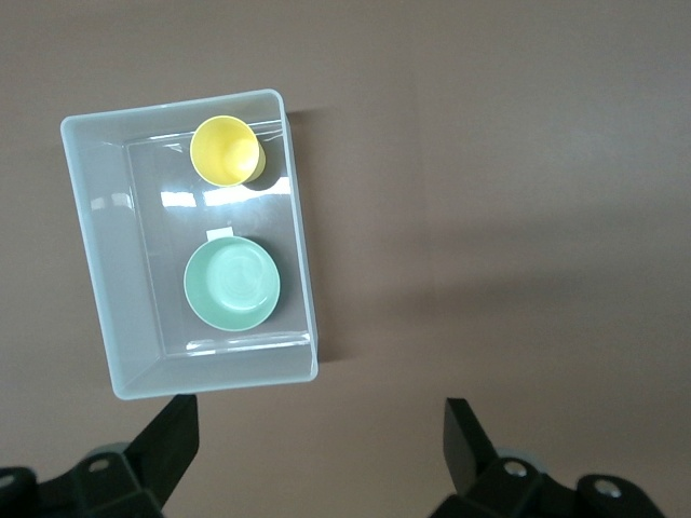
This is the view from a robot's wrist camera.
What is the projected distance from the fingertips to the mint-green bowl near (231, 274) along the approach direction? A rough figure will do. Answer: 40 centimeters.
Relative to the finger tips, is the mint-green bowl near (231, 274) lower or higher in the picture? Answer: Higher.
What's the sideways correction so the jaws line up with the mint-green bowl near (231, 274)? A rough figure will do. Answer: Left by 15 centimeters.
